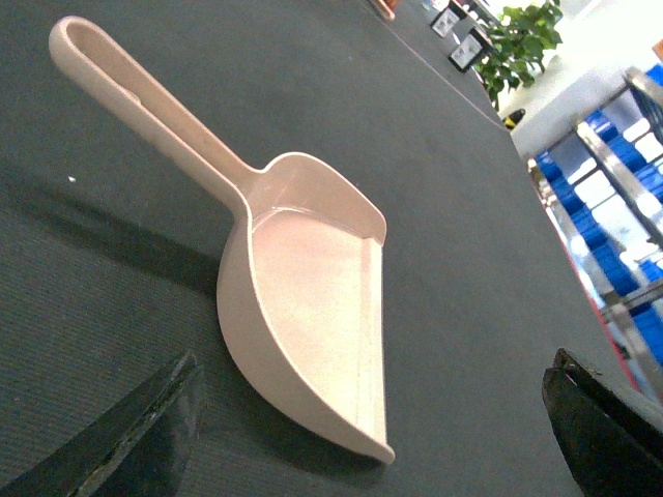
Let me know the depth of the surface at <350, 101>. Measure in cm. -> 67.6cm
I'd like the distance from the camera to the surface at <374, 471>. Measure in cm. -> 28.7cm
depth from camera for the surface at <112, 346>
Measure in cm. -> 22.7cm
